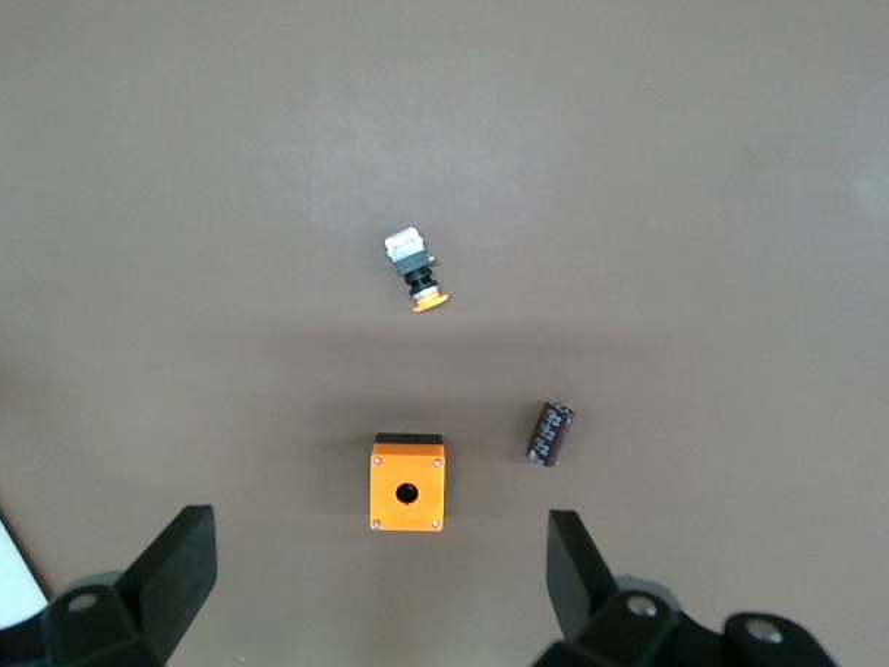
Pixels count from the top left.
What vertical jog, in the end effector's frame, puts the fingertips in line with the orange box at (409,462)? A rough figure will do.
down 5 inches
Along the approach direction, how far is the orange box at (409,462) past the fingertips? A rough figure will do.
~15 inches
